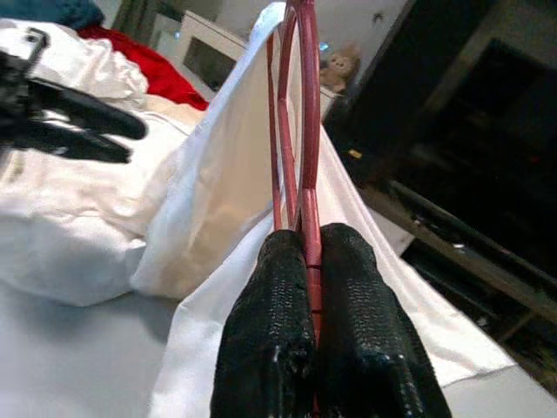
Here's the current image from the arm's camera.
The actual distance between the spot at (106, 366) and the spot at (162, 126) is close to 0.460 m.
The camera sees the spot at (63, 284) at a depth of 0.291 m.
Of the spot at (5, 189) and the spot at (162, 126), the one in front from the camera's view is the spot at (5, 189).
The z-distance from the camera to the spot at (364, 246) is 0.084 m.
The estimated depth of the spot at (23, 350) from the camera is 0.246 m.
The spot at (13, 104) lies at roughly 0.227 m from the camera.
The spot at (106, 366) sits 0.255 m from the camera.
